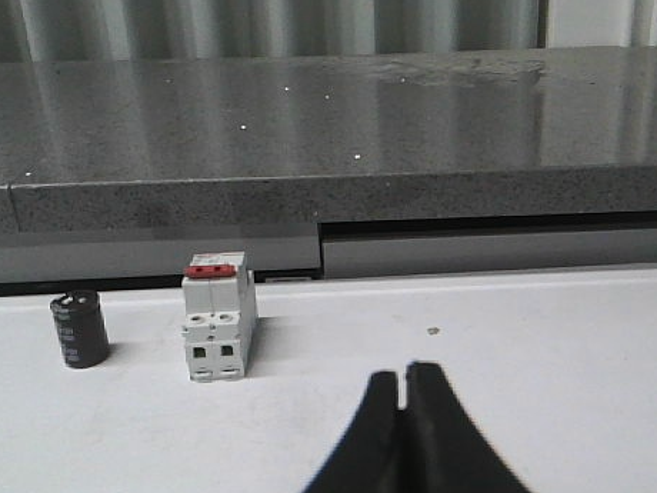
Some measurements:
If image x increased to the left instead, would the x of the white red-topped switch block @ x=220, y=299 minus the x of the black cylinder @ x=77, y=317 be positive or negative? Negative.
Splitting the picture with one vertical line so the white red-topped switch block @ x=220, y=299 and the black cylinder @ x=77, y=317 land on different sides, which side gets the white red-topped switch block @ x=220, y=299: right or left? Right.
